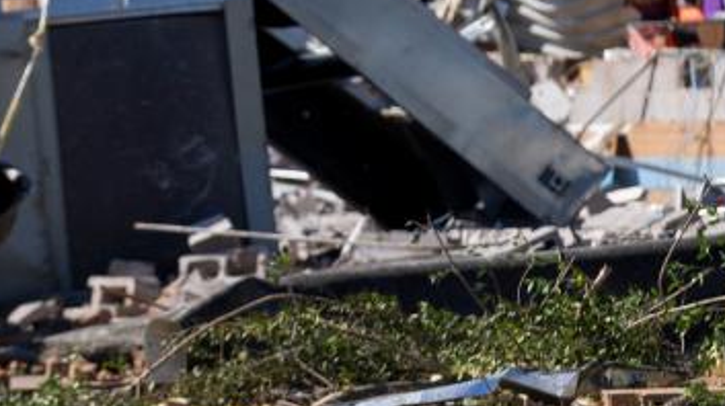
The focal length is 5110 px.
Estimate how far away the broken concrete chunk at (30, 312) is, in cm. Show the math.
Endpoints: (6, 323), (61, 304)
Physical size ~ 30.2 cm
Apparent size = sqrt((61 - 6)**2 + (323 - 304)**2) = 58 px
Distance = focal length * physical size / apparent size = 5110 * 30.2 / 58 = 2660.7 cm
